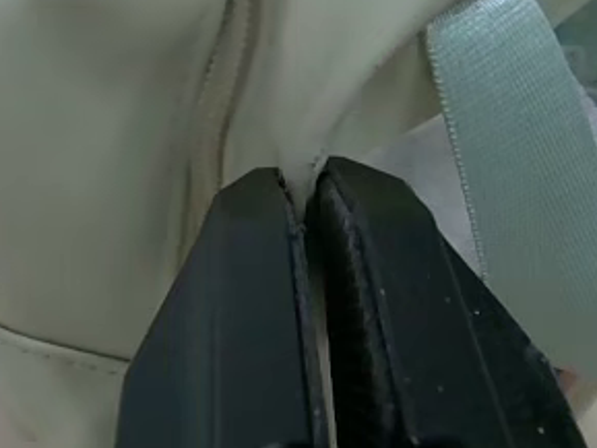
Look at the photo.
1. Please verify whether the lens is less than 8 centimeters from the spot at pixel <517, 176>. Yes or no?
no
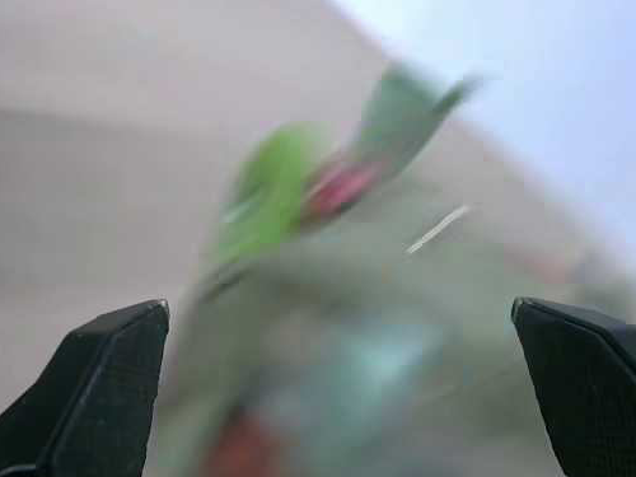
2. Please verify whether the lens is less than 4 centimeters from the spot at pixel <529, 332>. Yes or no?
no
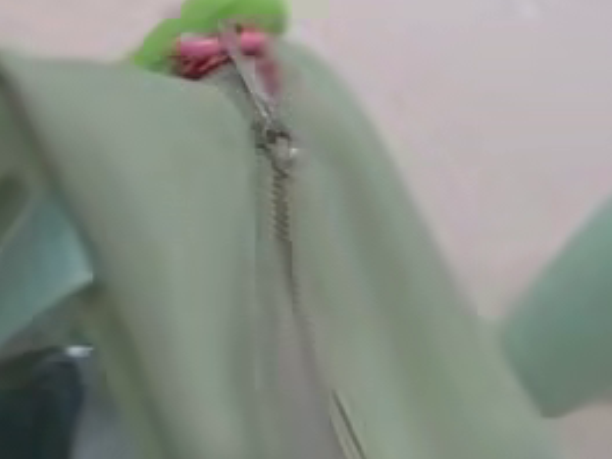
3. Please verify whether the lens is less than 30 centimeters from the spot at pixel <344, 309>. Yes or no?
yes
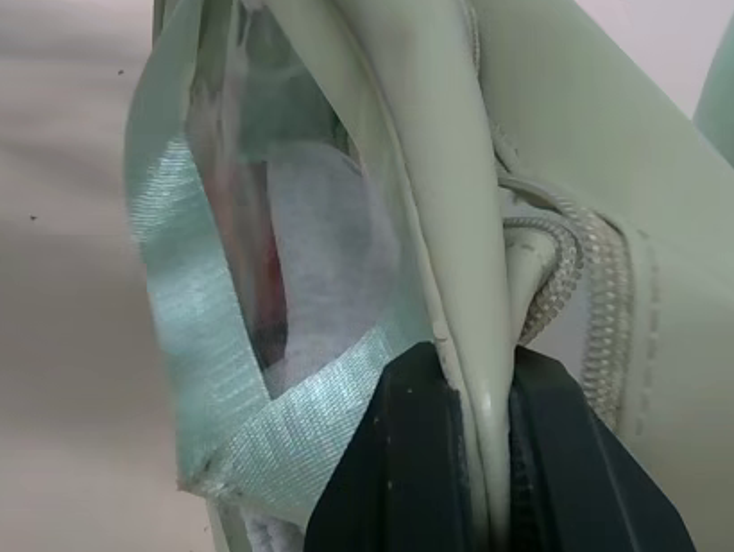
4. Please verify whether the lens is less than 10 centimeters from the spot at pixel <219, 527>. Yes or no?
no
